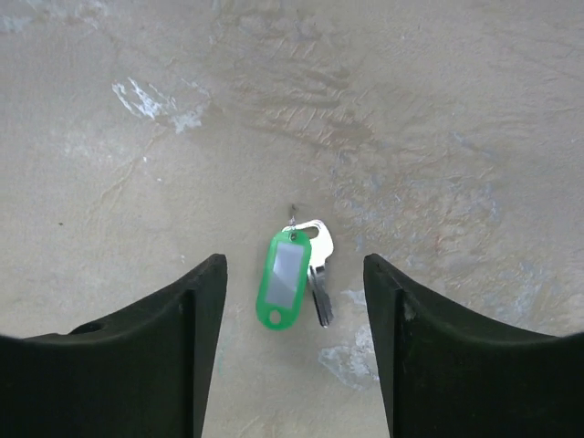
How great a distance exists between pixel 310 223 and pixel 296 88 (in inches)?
2.65

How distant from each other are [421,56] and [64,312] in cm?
22.7

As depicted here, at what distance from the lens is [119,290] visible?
188 mm

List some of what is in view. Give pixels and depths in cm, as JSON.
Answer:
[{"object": "green-tag key", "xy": [285, 280], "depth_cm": 18.2}]

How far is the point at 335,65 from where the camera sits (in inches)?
6.85

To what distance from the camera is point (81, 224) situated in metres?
0.183

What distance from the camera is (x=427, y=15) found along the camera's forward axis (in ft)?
0.562

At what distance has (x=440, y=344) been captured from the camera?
0.072 meters

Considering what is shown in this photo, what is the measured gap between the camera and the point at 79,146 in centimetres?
17.8

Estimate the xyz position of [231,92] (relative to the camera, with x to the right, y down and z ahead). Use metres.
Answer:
(-0.033, -0.064, 0.175)

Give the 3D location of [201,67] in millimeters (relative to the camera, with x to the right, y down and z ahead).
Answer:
(-47, -76, 173)

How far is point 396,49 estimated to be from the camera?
0.173m

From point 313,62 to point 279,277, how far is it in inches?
4.23

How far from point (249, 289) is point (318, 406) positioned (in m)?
0.078

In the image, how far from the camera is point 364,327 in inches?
7.61
